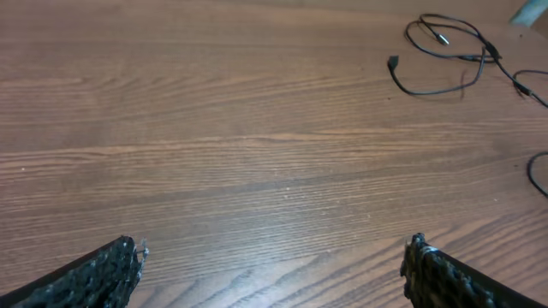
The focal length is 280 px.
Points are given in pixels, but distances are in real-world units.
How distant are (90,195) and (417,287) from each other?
293mm

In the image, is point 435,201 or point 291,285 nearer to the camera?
point 291,285

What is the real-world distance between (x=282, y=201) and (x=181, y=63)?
26.9 centimetres

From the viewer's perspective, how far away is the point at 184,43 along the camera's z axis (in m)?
0.457

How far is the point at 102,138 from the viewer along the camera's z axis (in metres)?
0.316

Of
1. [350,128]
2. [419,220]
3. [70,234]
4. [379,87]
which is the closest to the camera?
[70,234]

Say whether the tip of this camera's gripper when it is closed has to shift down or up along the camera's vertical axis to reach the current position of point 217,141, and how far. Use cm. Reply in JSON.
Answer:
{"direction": "up", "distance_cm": 5.0}

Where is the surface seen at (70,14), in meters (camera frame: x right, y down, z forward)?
(-0.333, -0.228, 0.448)

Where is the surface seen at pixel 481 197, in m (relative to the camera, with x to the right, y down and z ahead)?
(0.278, 0.058, 0.371)

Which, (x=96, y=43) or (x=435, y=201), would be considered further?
(x=96, y=43)

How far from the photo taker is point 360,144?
1.276 feet

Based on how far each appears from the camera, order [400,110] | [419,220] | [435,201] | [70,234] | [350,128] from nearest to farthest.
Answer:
[70,234]
[419,220]
[435,201]
[350,128]
[400,110]

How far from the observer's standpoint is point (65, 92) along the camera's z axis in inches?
13.64

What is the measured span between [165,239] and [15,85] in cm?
28.4

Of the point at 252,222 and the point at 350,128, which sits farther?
the point at 350,128

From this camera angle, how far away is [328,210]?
31.4 cm

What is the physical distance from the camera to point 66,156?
294 millimetres

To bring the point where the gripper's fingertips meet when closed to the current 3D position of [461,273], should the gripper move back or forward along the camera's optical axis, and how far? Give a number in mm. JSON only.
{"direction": "back", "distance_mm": 25}

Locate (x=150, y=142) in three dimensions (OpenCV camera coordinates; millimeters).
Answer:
(-146, -14, 325)

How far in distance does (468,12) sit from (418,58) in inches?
14.06

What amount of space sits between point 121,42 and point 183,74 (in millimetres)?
120

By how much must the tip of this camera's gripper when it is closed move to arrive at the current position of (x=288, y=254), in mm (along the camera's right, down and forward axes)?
(14, 65, 179)

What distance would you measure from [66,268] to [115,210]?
0.225 metres

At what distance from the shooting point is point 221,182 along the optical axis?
0.310 m

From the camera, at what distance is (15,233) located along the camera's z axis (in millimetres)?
240

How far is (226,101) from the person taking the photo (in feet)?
1.282

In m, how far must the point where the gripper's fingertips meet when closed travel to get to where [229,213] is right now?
0.201
